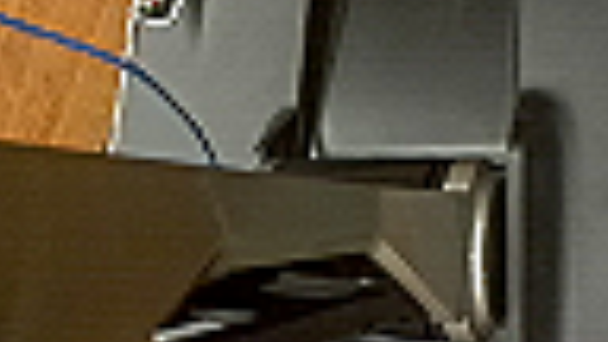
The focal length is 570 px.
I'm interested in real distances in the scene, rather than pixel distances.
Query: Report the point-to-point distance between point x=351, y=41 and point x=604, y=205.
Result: It comes to 27.0 centimetres.
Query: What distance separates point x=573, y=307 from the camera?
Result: Roughly 35.7 centimetres.
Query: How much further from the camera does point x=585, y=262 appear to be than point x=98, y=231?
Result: Roughly 22.9 centimetres.
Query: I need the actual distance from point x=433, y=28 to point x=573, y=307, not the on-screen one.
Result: It's about 25.7 centimetres.
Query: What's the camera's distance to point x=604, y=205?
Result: Close to 35.9 centimetres.
